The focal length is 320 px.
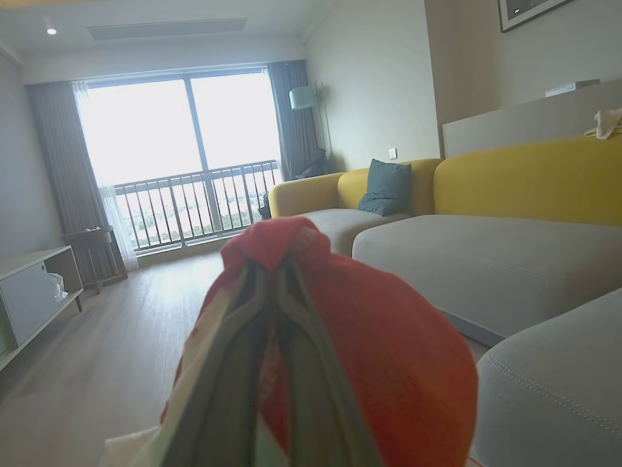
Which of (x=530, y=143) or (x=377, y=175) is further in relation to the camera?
(x=377, y=175)

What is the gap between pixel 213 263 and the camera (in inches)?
106.78

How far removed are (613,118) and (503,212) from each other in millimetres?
484

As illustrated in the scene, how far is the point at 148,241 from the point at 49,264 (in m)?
1.186

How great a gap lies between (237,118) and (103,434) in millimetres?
2966

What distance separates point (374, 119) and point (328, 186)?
0.633 metres

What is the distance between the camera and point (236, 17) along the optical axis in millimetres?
2627

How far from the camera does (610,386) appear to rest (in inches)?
17.53

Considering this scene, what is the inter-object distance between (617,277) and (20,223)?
2.892 m

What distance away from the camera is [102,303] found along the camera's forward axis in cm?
208.7

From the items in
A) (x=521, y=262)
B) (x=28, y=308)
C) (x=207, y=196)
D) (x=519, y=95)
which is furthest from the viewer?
(x=207, y=196)

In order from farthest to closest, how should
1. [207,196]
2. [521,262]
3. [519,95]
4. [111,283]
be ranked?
[207,196]
[111,283]
[519,95]
[521,262]

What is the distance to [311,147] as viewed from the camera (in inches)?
134.38

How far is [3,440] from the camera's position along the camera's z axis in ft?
2.977

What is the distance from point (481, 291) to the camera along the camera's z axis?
1.024 meters

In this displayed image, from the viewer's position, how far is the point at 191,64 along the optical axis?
2811 mm

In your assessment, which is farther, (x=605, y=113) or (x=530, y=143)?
(x=530, y=143)

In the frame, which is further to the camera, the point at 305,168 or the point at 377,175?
the point at 305,168

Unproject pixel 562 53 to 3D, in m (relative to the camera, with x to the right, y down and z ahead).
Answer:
(1.203, -0.863, 1.552)

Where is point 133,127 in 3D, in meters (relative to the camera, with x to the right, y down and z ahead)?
(-1.682, -1.004, 2.811)

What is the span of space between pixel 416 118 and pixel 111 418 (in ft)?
7.365

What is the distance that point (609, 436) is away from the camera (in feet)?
1.337

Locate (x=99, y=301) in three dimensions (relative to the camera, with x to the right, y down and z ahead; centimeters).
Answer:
(-150.5, 49.0, 212.2)
